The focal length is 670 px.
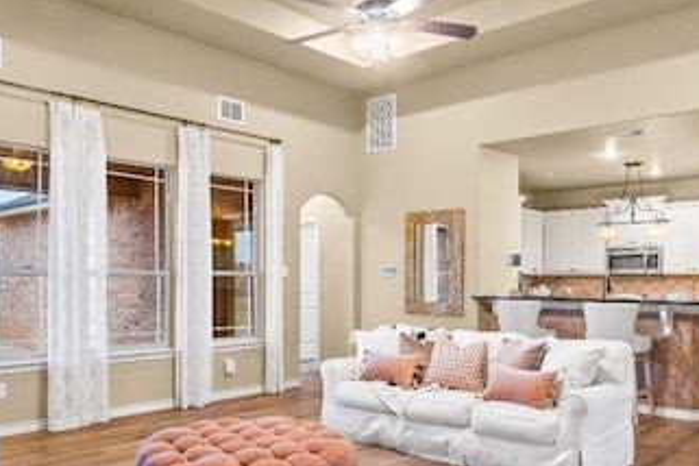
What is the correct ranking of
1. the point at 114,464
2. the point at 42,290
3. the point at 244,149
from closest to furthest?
the point at 114,464 → the point at 42,290 → the point at 244,149

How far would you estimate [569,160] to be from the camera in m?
8.69

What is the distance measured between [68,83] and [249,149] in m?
1.99

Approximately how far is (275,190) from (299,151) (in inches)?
26.3

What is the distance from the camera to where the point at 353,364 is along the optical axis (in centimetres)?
535

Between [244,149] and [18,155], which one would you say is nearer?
[18,155]

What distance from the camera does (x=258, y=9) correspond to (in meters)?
6.44

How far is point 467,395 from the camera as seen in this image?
15.0 ft

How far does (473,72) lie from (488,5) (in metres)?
1.02

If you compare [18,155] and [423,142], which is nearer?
[18,155]

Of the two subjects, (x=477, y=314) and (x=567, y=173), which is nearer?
(x=477, y=314)

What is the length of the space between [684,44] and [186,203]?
4710mm

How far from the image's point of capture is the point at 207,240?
6.56 metres

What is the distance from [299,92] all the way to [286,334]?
2775 mm

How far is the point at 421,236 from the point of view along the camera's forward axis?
7.84m

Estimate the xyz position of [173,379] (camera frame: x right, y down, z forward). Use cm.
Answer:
(-172, 144, 639)

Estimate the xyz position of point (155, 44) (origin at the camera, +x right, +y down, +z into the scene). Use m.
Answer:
(-1.83, -1.75, 6.45)

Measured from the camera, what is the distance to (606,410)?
4.12m

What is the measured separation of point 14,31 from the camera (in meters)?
5.50

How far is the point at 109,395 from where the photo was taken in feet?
19.4

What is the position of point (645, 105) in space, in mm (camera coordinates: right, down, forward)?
(2674, -1133, 6177)

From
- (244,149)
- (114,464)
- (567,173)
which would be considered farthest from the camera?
(567,173)

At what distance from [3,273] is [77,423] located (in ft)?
4.54
